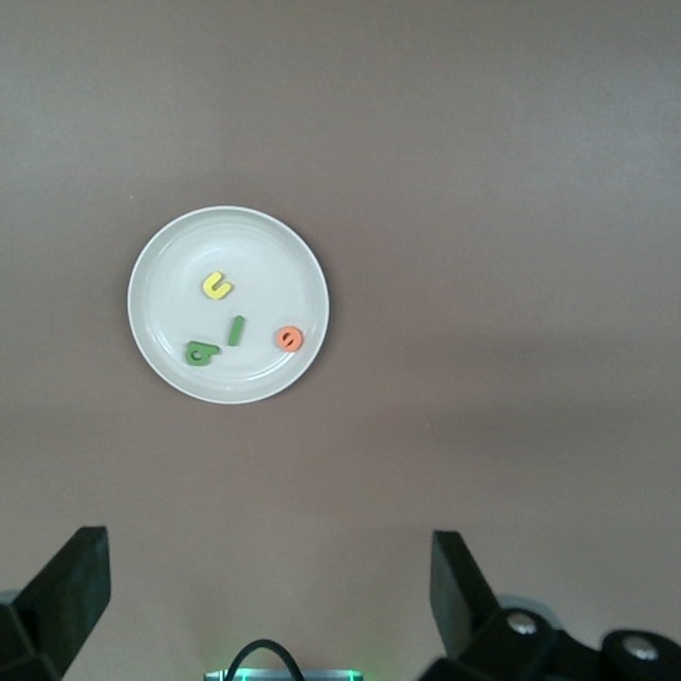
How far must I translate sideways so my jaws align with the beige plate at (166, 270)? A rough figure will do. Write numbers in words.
left by thirteen centimetres
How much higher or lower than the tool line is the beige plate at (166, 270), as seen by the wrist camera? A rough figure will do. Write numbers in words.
up by nine centimetres
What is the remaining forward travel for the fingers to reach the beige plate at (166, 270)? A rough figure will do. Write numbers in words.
forty centimetres
